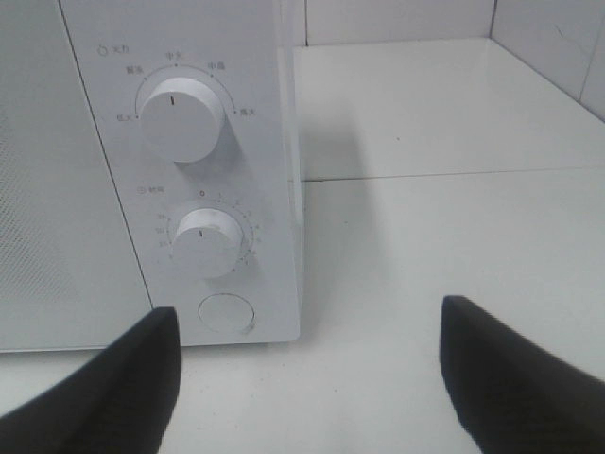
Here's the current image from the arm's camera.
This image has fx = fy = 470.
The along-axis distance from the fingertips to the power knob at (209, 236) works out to 14 cm.
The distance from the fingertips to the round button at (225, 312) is 20 cm.
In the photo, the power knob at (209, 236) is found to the left of the gripper.
